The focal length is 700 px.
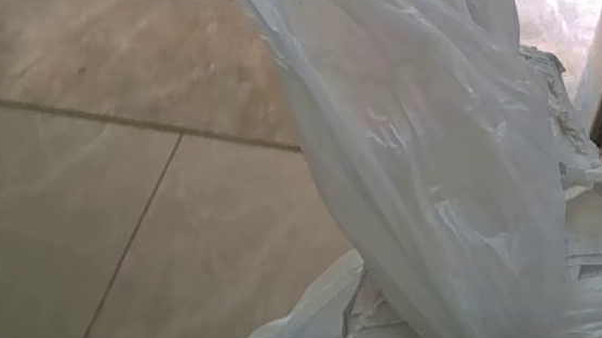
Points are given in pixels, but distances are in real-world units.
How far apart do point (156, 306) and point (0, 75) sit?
1.477 feet

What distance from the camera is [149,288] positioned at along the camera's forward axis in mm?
852

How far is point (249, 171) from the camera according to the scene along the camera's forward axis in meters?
0.921

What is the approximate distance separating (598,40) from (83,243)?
0.692 m

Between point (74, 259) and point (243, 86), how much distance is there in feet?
1.001

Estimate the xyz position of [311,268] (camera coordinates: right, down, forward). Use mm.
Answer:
(15, 114, 835)

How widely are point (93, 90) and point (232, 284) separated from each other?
37.2 cm

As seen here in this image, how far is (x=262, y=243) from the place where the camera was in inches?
33.92

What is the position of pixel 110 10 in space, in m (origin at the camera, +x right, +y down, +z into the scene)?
(-0.285, -0.245, 1.117)

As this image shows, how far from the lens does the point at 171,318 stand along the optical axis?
828 millimetres

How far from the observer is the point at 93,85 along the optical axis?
1.035 metres

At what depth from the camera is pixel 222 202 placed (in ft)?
2.952

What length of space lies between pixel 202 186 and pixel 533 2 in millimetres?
567

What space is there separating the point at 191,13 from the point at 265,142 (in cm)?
27.7

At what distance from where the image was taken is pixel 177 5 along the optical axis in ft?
3.619

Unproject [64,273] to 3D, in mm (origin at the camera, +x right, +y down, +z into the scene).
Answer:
(-266, 117, 878)

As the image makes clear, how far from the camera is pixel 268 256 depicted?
851mm

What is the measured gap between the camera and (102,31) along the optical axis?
3.580 ft
